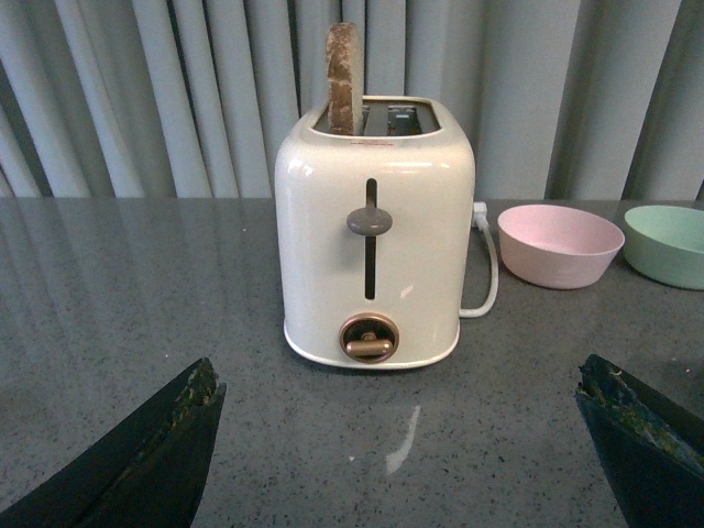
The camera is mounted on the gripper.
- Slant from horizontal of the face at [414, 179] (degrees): 71 deg
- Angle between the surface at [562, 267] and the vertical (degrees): 16 deg
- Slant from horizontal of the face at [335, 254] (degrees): 89 deg
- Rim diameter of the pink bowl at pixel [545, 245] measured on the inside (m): 0.111m
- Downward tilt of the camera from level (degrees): 29 deg
